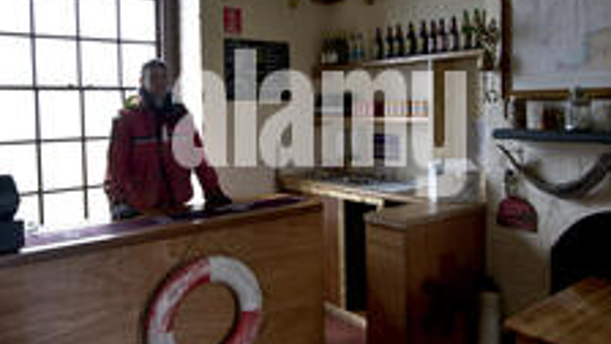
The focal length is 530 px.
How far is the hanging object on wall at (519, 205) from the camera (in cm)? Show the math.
Endpoints: (512, 170), (512, 230)
Real size ≈ 29.0 cm
Size in pixels = 230 - 170 = 60 px
Distance = focal length * real size / size in pixels = 530 * 29.0 / 60 = 256.2 cm
